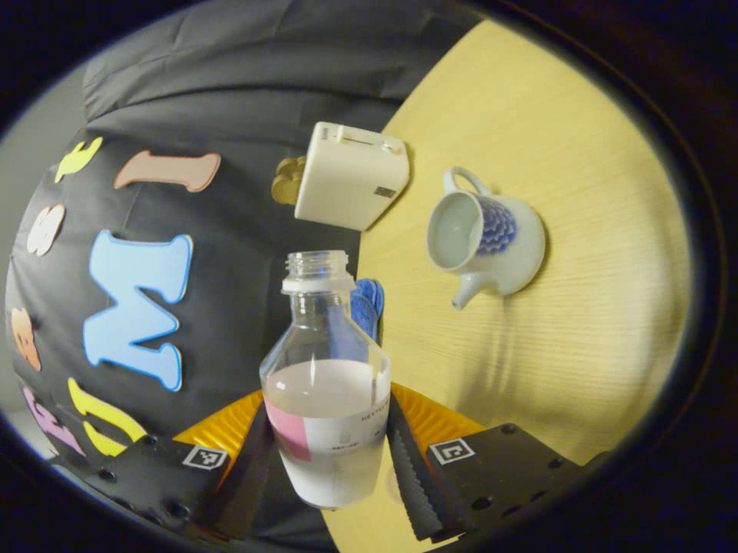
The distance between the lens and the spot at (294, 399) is 83 millimetres.
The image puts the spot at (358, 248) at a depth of 544 millimetres.
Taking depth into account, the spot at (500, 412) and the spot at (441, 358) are 102 millimetres apart.
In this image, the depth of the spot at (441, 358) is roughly 240 millimetres.
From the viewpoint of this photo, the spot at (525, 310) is 161 millimetres away.
